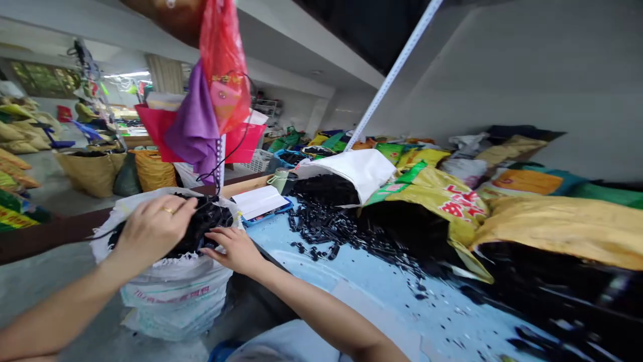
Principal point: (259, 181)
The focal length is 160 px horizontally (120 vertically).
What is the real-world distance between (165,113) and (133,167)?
7.300 ft

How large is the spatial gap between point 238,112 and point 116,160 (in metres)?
2.509

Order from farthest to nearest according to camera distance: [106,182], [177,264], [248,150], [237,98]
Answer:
1. [106,182]
2. [248,150]
3. [237,98]
4. [177,264]

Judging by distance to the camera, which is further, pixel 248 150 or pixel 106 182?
pixel 106 182

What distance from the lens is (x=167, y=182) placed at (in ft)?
7.067

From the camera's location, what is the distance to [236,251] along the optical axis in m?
0.294

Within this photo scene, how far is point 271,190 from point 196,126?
1.498ft

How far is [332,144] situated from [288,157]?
1.875 meters

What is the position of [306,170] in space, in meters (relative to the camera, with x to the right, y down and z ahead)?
(0.297, -0.090, 1.011)

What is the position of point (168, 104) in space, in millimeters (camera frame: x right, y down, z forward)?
(-228, -254, 396)

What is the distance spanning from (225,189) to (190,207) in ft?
1.585

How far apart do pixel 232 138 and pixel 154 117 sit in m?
0.213

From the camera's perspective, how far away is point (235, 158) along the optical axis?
572 mm

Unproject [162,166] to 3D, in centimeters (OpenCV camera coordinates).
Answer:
(-125.4, -26.2, 204.3)

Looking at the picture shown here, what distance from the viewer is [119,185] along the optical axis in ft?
7.143

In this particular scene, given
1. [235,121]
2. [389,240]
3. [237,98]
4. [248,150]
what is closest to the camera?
[237,98]

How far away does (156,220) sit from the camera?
198 mm

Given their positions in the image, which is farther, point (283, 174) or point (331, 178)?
point (331, 178)

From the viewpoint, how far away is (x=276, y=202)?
27.33 inches

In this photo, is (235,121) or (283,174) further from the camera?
(283,174)

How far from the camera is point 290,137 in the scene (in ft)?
12.553

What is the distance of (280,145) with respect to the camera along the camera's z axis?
381.2 centimetres

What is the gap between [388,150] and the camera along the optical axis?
7.908 ft
